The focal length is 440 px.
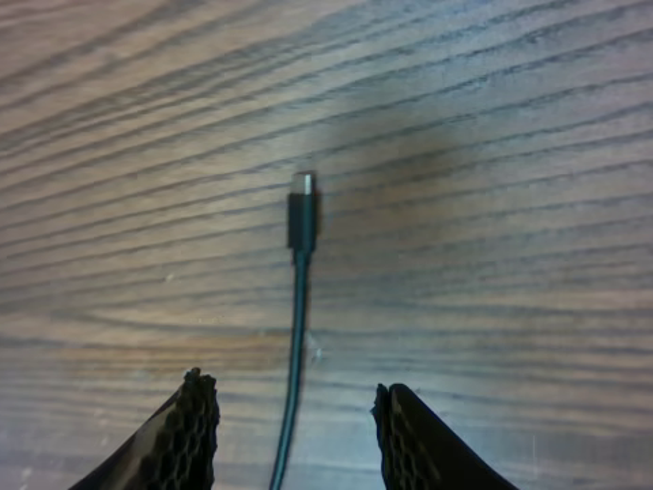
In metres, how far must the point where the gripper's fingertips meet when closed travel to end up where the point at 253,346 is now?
0.087

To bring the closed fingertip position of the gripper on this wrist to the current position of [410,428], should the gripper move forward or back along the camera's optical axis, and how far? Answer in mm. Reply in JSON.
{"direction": "back", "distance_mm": 20}

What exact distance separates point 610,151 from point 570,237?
0.097 ft

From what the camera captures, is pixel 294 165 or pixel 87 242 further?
pixel 87 242

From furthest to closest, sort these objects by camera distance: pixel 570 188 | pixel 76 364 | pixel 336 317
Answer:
pixel 76 364
pixel 336 317
pixel 570 188

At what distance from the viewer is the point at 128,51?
162mm

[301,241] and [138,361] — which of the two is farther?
[138,361]

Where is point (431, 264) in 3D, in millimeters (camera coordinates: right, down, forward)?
(38, 7, 160)

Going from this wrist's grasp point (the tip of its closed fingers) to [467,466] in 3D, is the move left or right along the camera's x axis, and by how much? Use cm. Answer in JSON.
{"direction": "right", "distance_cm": 2.4}

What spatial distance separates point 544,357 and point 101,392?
0.611 feet

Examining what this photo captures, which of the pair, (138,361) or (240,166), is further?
(138,361)

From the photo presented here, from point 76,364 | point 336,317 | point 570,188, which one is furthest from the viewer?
point 76,364

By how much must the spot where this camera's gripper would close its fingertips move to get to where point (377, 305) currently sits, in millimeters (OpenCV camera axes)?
(23, -12, 72)

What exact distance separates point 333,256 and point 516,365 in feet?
0.252

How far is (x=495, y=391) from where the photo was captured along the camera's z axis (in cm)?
16.6

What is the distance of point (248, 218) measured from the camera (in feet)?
0.550

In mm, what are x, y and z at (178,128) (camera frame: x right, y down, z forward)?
(-56, -44, 165)

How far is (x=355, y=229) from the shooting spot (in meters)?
0.162

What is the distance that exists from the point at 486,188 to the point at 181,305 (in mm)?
125

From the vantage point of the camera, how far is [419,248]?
0.159 meters

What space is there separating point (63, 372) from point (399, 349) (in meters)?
0.153

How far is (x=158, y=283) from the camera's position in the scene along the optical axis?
180 millimetres

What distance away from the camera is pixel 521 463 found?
170mm

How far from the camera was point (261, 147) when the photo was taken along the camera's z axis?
16.1cm

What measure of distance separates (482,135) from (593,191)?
0.040 metres

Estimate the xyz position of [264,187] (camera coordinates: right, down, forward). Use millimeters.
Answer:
(-23, -22, 164)

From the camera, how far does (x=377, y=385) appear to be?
0.568 ft
